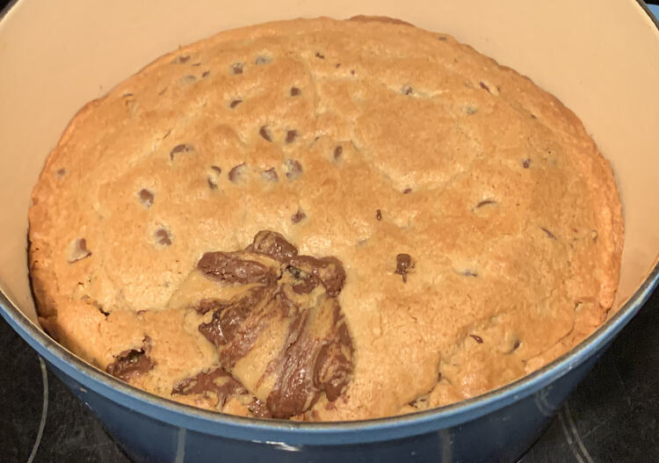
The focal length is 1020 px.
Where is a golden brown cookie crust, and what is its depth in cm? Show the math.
Position in the image: (332, 193)
Endpoints: (33, 193), (622, 224)
Size in the image = √((622 - 33)² + (224 - 193)²) = 590 px
True size ≈ 23.5 cm
Depth = focal length · true size / size in the image = 1020 · 23.5 / 590 = 40.6 cm
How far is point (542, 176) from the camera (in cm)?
41.3
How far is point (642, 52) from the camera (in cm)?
41.9
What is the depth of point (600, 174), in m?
0.435
